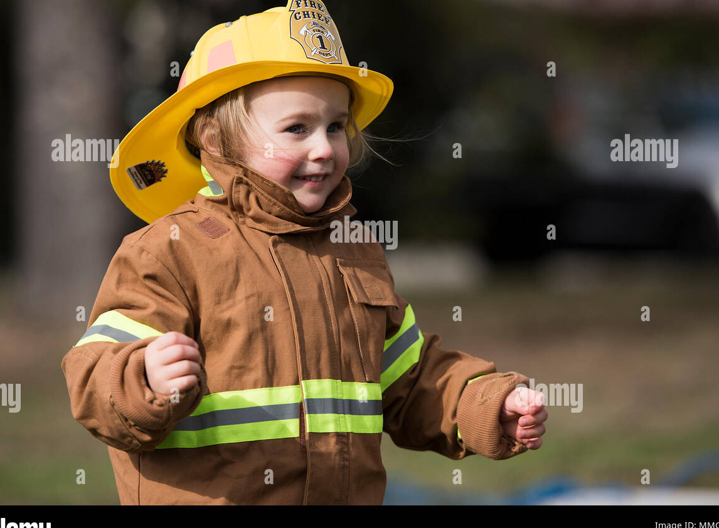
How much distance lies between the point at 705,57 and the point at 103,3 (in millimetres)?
7388

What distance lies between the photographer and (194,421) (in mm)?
2129

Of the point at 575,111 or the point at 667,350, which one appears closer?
the point at 667,350

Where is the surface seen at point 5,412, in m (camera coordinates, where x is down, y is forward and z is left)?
(1.02, 6.58, 2.42)

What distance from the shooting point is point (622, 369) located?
7.49 meters

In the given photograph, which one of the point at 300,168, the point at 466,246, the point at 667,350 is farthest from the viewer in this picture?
the point at 466,246

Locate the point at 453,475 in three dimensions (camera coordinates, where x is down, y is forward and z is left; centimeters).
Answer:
(119, 538, -53)

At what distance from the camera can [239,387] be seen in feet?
7.02

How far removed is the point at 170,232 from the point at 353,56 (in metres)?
7.95

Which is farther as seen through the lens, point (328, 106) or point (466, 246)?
point (466, 246)

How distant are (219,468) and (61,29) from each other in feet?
25.1

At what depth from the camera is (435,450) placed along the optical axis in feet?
8.62

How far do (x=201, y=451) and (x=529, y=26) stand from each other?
10.4m

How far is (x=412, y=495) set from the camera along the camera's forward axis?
15.9ft

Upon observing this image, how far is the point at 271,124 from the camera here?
7.75ft

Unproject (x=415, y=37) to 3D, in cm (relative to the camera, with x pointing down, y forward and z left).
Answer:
(-257, 1084, -63)

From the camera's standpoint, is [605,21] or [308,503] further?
[605,21]

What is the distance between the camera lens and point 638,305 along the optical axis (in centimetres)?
998

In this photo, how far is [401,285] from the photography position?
11.7 meters

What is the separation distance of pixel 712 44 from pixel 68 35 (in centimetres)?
765

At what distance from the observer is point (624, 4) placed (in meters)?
10.1

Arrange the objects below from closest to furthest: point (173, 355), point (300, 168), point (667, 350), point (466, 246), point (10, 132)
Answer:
1. point (173, 355)
2. point (300, 168)
3. point (667, 350)
4. point (10, 132)
5. point (466, 246)

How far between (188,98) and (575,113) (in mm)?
11511
